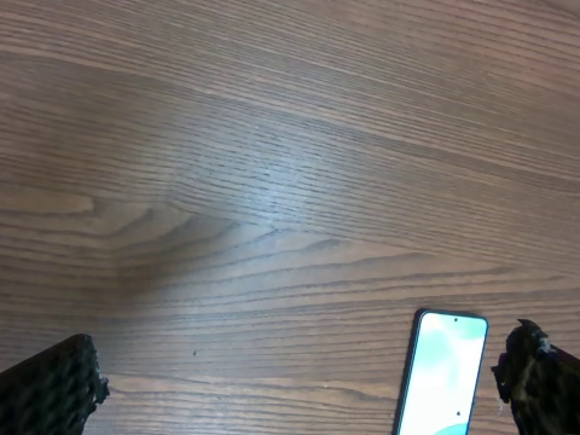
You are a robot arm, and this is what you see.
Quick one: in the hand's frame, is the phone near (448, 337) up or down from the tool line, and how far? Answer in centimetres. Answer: Down: 18.0 cm
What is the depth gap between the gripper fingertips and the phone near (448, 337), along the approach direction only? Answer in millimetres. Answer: 200 mm
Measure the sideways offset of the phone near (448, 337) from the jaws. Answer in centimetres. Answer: Right: 14.4 cm
